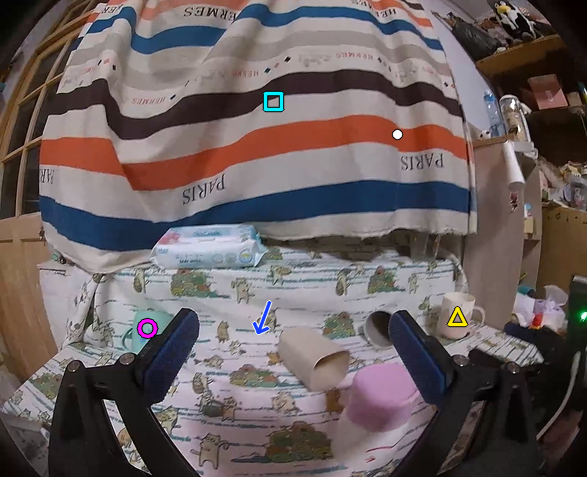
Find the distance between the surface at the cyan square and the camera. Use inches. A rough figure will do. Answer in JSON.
{"answer_in": 16}
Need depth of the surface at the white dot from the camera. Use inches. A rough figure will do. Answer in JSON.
{"answer_in": 18}
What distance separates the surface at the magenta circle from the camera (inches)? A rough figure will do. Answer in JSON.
{"answer_in": 12}
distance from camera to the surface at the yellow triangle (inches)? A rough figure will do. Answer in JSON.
{"answer_in": 15}
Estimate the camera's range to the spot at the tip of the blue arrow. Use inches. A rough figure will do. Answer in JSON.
{"answer_in": 16}
